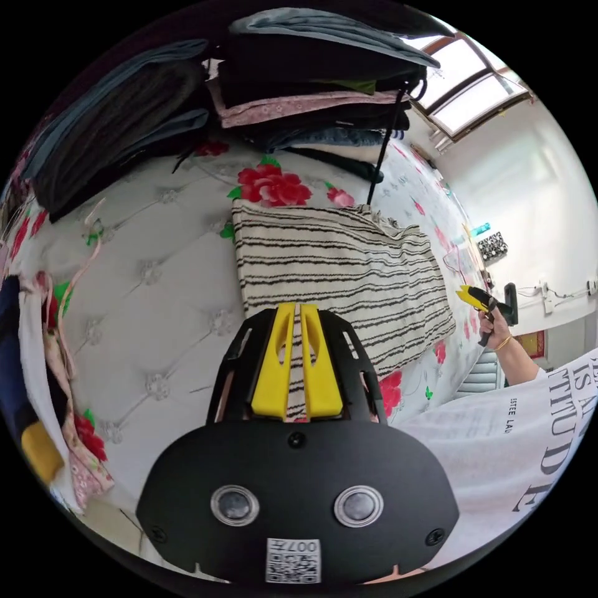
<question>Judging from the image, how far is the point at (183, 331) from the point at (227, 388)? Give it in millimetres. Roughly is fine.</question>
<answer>156</answer>
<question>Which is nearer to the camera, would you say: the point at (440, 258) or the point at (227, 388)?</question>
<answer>point at (227, 388)</answer>
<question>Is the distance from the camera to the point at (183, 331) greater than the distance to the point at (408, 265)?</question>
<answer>No.</answer>
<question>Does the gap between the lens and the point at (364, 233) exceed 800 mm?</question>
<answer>No.</answer>
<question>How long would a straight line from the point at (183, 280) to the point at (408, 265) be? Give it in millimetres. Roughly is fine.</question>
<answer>434</answer>
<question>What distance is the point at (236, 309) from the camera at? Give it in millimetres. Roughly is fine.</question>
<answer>209</answer>
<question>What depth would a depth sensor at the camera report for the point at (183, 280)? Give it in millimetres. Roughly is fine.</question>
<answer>190</answer>
